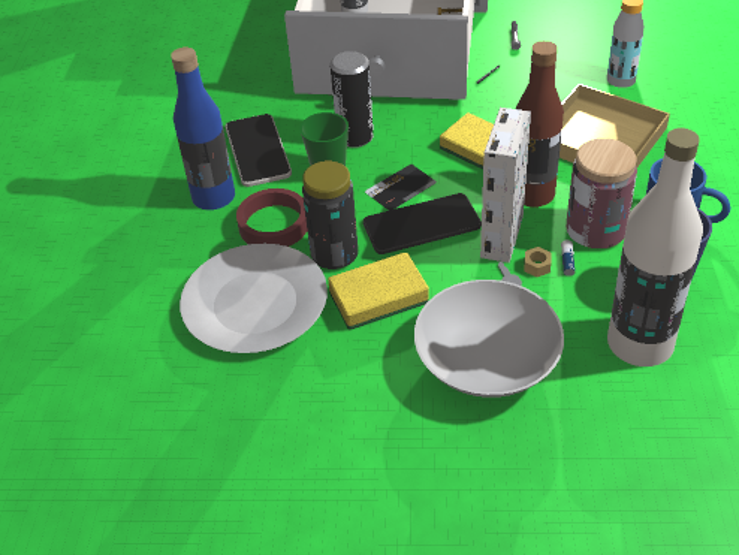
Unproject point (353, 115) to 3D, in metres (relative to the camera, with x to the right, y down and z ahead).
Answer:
(-0.022, -0.224, 1.392)

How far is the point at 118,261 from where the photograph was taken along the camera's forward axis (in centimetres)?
130.4

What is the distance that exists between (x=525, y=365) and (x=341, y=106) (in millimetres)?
464

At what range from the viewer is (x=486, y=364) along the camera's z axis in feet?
3.784

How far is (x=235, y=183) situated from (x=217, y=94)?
0.701ft

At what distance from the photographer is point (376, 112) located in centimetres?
149.1

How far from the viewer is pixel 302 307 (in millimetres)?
1221

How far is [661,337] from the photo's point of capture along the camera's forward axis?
1108mm

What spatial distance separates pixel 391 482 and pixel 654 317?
1.086 feet

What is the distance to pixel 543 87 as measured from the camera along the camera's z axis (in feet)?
3.967

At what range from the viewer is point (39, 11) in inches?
68.43

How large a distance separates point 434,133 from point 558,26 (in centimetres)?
34.4

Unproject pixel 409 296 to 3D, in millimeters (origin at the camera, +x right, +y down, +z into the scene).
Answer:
(47, 23, 1203)

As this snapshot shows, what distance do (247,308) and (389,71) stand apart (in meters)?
0.445

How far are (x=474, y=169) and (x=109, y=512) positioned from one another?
66.1 centimetres

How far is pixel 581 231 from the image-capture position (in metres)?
1.258

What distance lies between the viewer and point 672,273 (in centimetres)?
103.2

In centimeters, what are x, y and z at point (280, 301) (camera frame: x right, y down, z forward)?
(-10.9, 2.9, 123.6)
